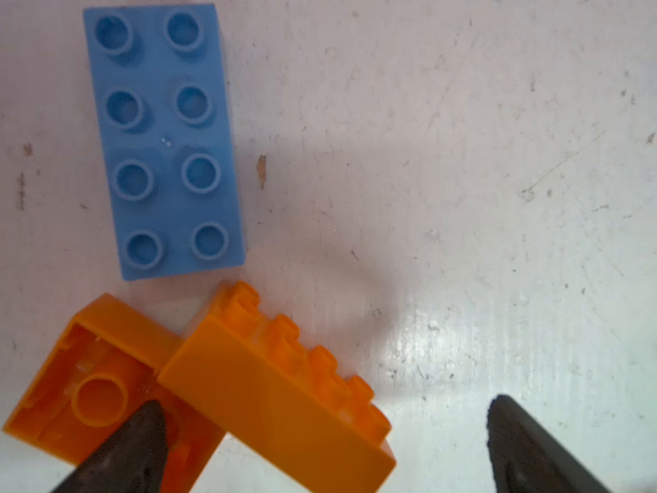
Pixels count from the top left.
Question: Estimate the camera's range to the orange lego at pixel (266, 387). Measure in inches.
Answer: 3.7 inches

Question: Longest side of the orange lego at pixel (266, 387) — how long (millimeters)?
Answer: 65 millimeters

